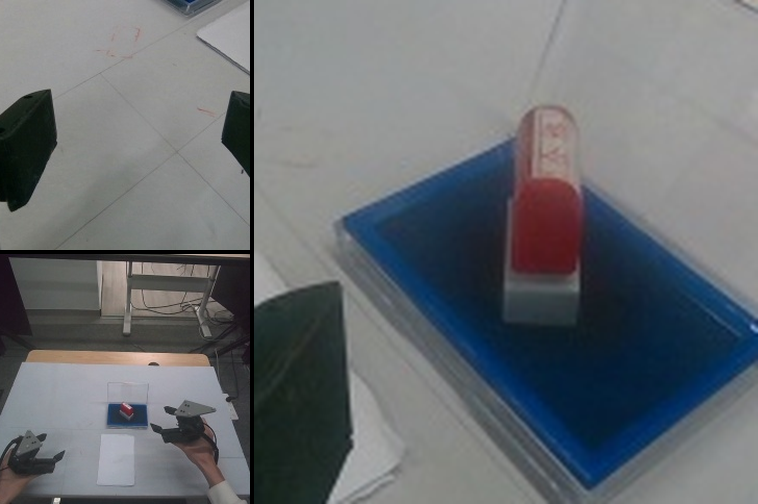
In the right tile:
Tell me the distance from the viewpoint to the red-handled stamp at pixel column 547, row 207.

It's roughly 20.8 cm from the lens.

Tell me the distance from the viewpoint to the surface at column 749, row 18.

It's roughly 23.0 cm from the lens.

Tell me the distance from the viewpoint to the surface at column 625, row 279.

It's roughly 25.3 cm from the lens.

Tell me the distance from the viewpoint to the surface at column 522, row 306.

It's roughly 23.3 cm from the lens.

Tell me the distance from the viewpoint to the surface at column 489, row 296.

It's roughly 24.6 cm from the lens.

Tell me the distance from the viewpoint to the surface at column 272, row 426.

It's roughly 7.4 cm from the lens.

